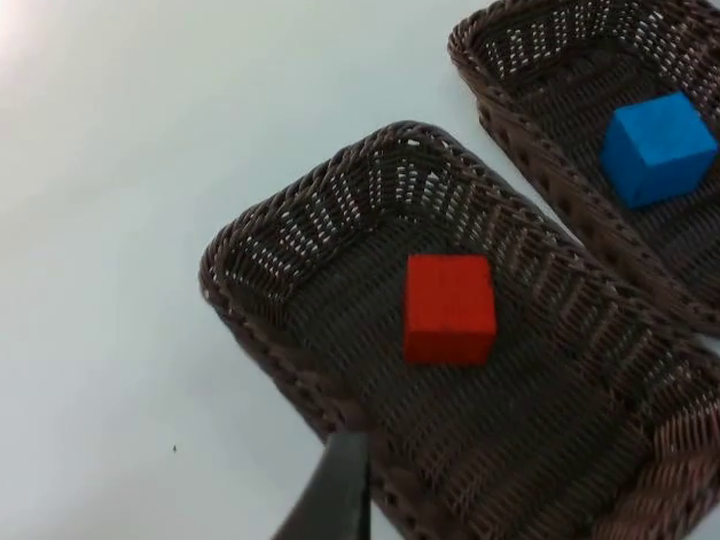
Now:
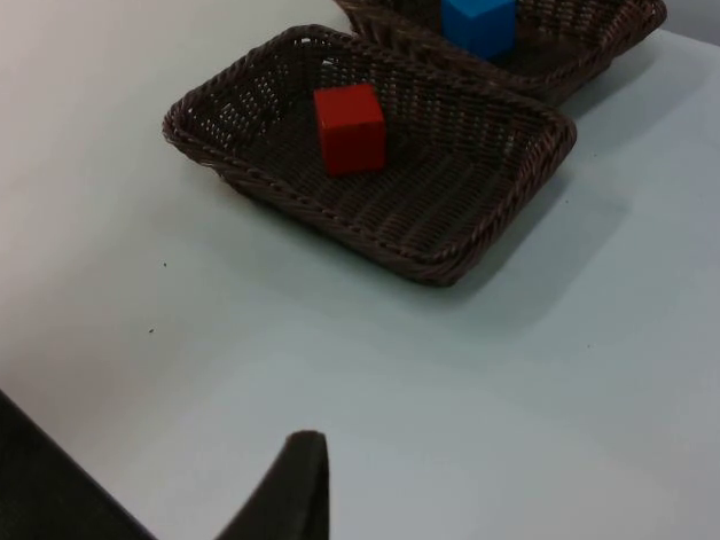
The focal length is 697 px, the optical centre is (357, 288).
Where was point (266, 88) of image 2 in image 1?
[348, 201]
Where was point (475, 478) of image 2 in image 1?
out of view
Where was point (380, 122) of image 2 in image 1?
[490, 332]
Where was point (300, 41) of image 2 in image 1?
[406, 142]
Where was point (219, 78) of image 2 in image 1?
[290, 192]
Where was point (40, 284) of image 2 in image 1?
[17, 444]
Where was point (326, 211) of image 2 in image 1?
[389, 481]
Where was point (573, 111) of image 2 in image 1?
out of view
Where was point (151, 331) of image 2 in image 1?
out of view
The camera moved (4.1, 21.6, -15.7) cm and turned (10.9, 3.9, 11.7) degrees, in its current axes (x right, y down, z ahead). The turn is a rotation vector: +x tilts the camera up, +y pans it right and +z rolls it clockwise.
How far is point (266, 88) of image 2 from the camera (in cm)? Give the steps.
Match in image 1: (348, 201)
Lens distortion: small
Without the rotation = (348, 201) rotated by (-10.9, -3.9, -11.7) degrees = (297, 342)
Shift in y = 342 - 88 = 254 px
Pixels from centre = 342 - 288 = 54 px
Depth = (focal length × move down - pixels from centre × move ahead) / shift = (697 × 21.6 - 54 × (-15.7)) / 254 = (15055.2 - (-847.8)) / 254 = 15903 / 254 = 62.6 cm
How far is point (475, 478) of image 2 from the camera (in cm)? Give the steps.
Match in image 1: out of view, so can't triangulate
Depth ≈ 40.8 cm
